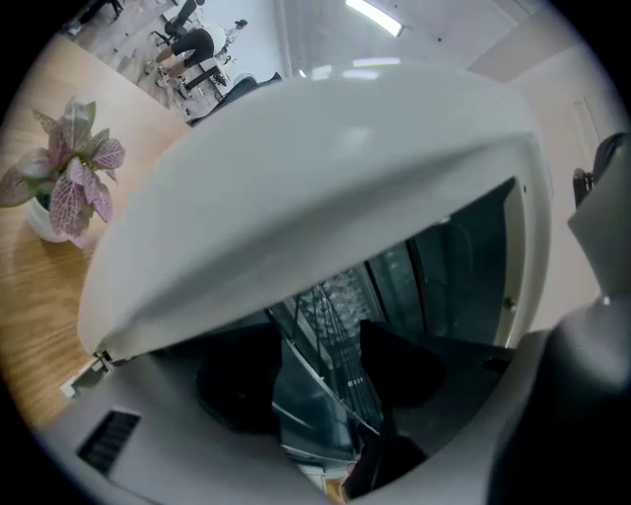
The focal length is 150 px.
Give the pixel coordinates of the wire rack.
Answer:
(335, 335)

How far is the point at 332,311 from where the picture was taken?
299 mm

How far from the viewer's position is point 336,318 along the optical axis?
0.993 ft

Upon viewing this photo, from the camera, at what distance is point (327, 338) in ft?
1.01

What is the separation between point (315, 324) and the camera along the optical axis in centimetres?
29.8

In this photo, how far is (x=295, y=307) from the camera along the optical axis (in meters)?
0.28
